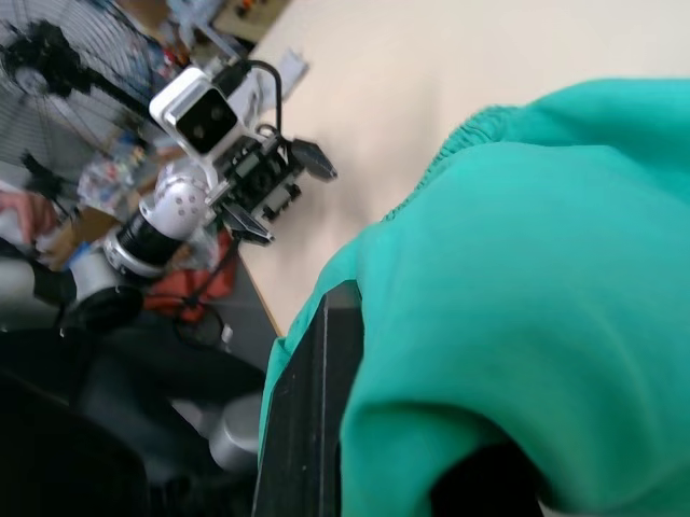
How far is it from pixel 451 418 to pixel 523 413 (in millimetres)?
13

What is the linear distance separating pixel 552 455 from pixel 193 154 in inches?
12.43

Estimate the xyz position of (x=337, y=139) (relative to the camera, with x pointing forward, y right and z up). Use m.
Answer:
(0.452, -0.011, 0.126)

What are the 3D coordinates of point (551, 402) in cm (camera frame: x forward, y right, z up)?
(7.2, 3.5, -2.5)

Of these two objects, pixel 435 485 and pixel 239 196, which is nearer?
pixel 435 485

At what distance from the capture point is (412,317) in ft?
0.253

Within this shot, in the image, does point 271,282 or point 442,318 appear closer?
point 442,318

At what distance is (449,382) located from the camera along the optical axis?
0.227 ft

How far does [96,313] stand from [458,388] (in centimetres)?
44.3

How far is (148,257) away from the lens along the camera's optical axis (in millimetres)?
425

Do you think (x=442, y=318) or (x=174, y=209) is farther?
(x=174, y=209)

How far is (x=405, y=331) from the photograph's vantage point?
0.075 metres

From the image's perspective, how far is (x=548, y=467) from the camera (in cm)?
7.1

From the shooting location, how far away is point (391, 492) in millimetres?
62

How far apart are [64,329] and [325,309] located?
0.447 meters

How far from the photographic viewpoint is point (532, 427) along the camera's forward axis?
70mm

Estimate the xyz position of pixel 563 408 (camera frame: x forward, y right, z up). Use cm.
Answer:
(7.3, 3.7, -2.6)

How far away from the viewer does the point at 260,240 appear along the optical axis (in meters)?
0.322

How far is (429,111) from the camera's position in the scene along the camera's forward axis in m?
0.373

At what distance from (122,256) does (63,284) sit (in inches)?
2.40

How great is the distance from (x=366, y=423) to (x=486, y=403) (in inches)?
0.82
